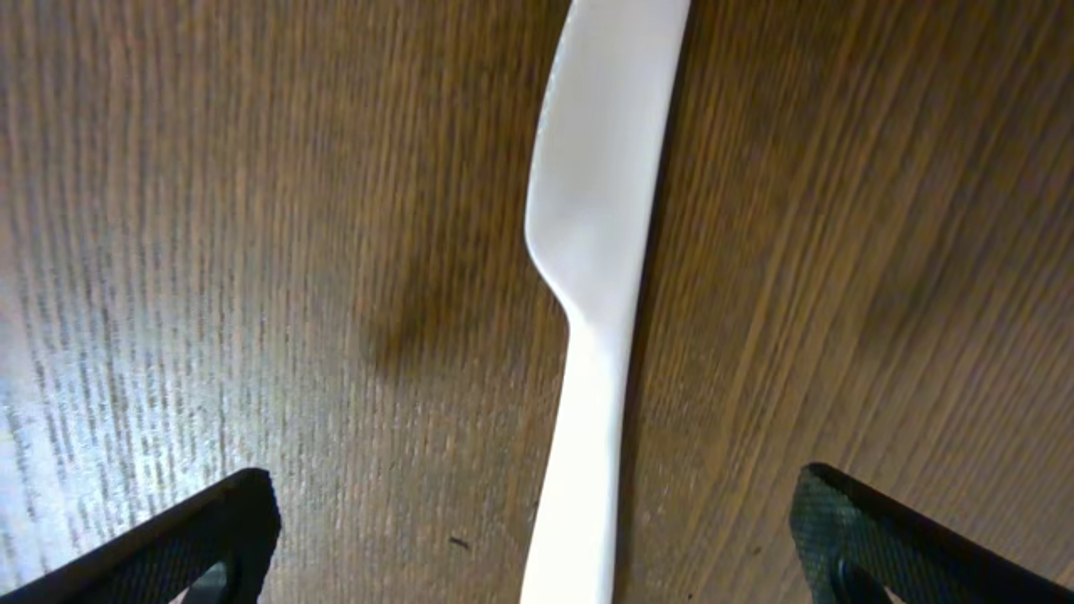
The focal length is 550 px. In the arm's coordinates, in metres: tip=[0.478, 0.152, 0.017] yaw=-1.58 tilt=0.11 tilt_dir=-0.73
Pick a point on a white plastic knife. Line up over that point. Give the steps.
White plastic knife: pixel (594, 168)
Where the gripper would land: (525, 417)
Gap right in the image ~ 0.012 m
Gap up in the image ~ 0.053 m
Image right, in the arm's axes = (cos(yaw), sin(yaw)) = (cos(-1.58), sin(-1.58)) = (-0.009, -1.000)
Image up, in the arm's axes = (-sin(yaw), cos(yaw)) = (1.000, -0.009)
Move = gap right * image right + gap up * image up = 0.012 * (-0.009, -1.000) + 0.053 * (1.000, -0.009) = (0.053, -0.012) m
New position = tip + move = (0.478, 0.152) + (0.053, -0.012) = (0.531, 0.140) m
Distance to move = sqrt(0.053**2 + (-0.012)**2) = 0.054 m
Lined up before the move (within 0.02 m)? 0.054 >= 0.02, so no
